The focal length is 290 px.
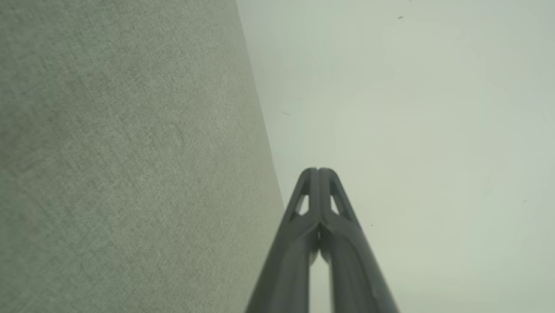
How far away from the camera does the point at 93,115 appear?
15.7 centimetres

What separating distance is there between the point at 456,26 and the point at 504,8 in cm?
8.5

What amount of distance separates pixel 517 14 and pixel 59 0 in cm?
65.2

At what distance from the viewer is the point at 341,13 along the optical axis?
53.5cm

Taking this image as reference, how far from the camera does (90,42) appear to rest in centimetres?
15.7

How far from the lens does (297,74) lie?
609mm

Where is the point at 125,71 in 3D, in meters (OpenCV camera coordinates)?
(-0.089, -0.050, 0.178)

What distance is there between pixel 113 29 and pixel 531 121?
0.729 meters

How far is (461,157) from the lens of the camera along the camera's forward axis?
61.9 centimetres

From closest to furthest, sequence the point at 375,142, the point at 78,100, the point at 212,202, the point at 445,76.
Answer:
the point at 78,100, the point at 212,202, the point at 445,76, the point at 375,142

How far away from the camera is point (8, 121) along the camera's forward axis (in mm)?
121

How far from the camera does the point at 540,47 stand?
485 mm

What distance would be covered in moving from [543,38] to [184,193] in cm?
66.3

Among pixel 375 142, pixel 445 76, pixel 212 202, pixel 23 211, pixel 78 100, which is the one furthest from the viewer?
pixel 375 142

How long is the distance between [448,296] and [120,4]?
101.5 centimetres

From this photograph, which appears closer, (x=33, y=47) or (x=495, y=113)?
(x=33, y=47)

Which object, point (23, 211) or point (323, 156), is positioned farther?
point (323, 156)

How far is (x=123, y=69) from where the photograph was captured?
0.582 feet

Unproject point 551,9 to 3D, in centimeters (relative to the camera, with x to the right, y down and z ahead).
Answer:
(48.3, -26.3, 45.5)

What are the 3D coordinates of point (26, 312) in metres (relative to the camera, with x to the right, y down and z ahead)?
(-0.109, 0.067, 0.125)

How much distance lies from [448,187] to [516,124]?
198mm

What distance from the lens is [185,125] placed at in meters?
0.237

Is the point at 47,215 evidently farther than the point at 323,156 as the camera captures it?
No
